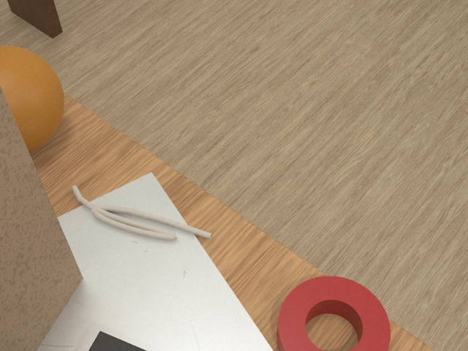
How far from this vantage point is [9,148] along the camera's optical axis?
0.28 m

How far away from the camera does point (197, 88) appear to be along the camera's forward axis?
5.574ft

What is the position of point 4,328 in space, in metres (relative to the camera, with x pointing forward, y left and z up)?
(0.325, 0.117, -0.078)

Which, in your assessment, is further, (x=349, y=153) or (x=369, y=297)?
(x=349, y=153)

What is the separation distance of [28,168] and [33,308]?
3.59 inches

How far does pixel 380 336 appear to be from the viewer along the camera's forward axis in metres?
0.35

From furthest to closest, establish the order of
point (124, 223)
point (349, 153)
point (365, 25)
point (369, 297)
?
1. point (365, 25)
2. point (349, 153)
3. point (124, 223)
4. point (369, 297)

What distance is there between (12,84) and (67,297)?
5.48 inches

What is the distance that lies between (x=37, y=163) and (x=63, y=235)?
0.379 feet

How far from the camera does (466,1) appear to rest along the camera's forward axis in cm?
190.3

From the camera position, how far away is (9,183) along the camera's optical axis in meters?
0.29

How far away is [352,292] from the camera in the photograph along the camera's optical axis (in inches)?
14.45

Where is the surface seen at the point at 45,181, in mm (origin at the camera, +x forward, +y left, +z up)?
(440, 130, -4)

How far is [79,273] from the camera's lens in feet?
1.27

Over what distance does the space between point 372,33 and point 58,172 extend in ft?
5.01

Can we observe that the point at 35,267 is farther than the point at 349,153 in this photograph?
No

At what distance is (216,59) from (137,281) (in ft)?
4.67

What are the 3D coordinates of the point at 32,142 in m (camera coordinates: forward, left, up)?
(0.425, 0.134, 0.022)

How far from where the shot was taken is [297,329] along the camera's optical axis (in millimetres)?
354

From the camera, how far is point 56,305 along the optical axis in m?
0.37

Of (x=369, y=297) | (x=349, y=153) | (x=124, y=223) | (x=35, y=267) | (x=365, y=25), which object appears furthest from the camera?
(x=365, y=25)

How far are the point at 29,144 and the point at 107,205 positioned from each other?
0.07 meters

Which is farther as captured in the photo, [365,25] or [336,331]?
[365,25]
